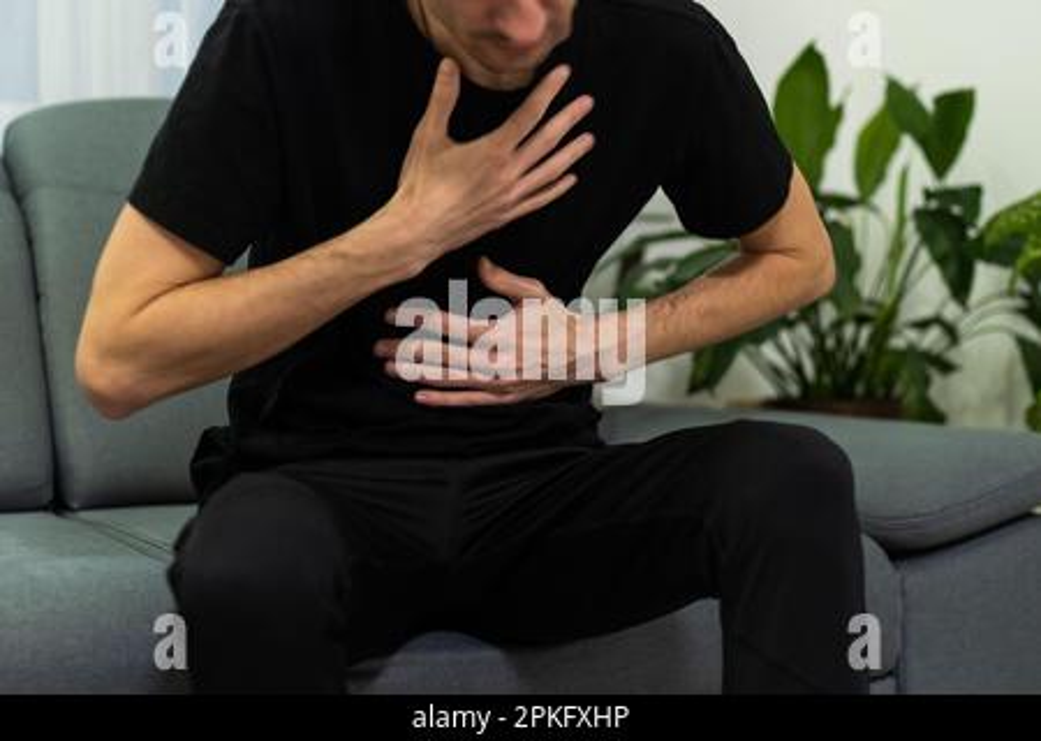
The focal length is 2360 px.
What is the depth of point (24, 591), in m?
1.82
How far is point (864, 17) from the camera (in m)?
3.14
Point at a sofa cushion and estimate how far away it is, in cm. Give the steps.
Position in the image: (556, 661)
Edge pixels: (70, 515), (889, 668)
Size in the image = √((889 − 70)² + (668 − 515)²) = 833 px
Actual size ≈ 65.8 cm
Depth = focal length × actual size ÷ size in the image = 2360 × 65.8 ÷ 833 = 186.4 cm
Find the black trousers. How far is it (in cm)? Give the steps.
Position in the image: (530, 559)
Edge pixels: (170, 580), (857, 538)
Size in the image = √((857 − 170)² + (580 − 538)²) = 688 px
Actual size ≈ 50.1 cm
Depth = focal length × actual size ÷ size in the image = 2360 × 50.1 ÷ 688 = 171.9 cm
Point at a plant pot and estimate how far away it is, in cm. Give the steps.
Position in the image: (838, 406)
Edge pixels: (759, 404), (901, 411)
Size in the image = √((901 − 759)² + (411 − 404)²) = 142 px
Actual size ≈ 17.6 cm
Depth = focal length × actual size ÷ size in the image = 2360 × 17.6 ÷ 142 = 292.5 cm
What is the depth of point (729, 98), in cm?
184.5
